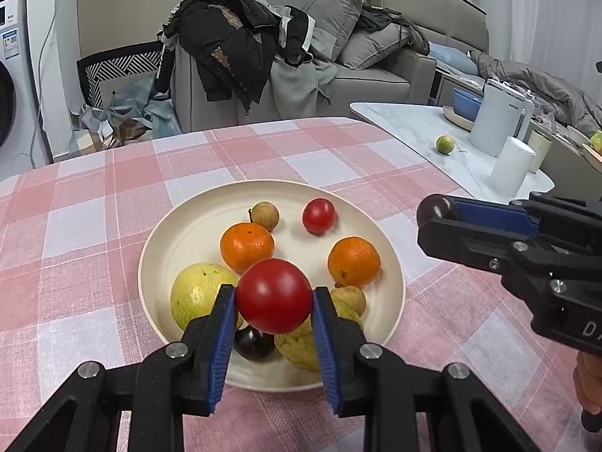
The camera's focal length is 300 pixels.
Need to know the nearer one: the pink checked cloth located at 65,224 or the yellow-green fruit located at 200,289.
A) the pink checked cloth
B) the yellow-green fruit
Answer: B
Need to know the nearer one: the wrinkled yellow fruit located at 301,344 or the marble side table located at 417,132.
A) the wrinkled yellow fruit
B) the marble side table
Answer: A
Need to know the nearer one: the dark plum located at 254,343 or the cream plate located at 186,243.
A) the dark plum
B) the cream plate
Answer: A
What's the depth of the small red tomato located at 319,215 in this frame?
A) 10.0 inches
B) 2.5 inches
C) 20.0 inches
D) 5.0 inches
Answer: A
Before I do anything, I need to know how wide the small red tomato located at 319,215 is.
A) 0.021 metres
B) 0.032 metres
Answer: B
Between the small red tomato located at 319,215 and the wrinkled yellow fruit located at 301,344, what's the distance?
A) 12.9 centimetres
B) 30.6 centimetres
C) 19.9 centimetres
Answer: A
